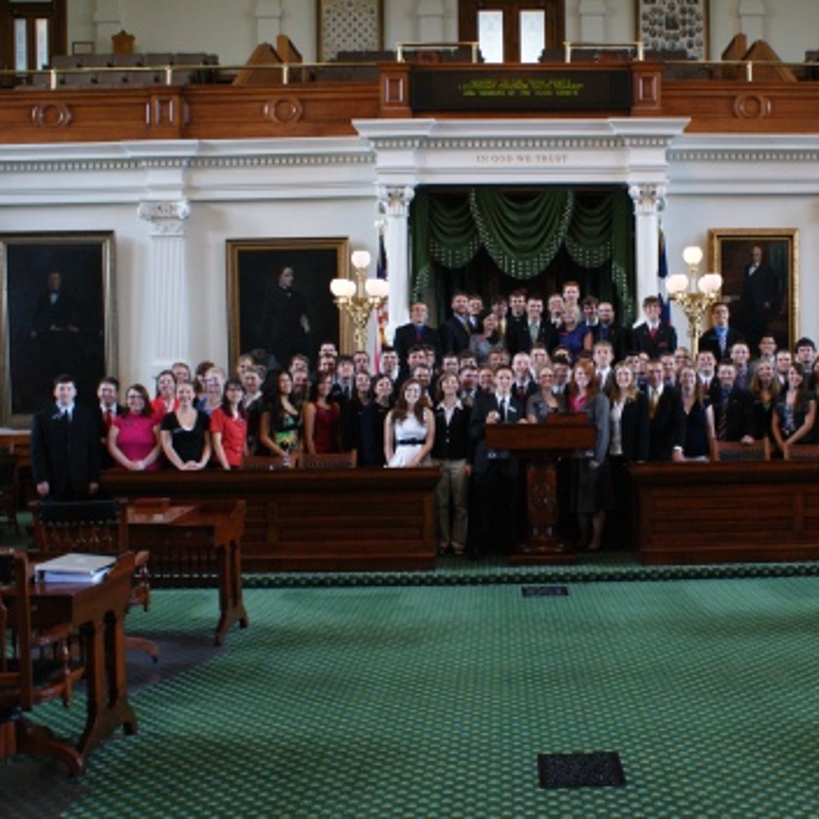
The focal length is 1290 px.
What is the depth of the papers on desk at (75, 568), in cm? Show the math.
Opposite edges: (34, 566), (112, 566)
Actual size ≈ 34.8 cm
Size in pixels = 112 - 34 = 78 px
Distance = focal length · actual size / size in pixels = 1290 · 34.8 / 78 = 575.5 cm
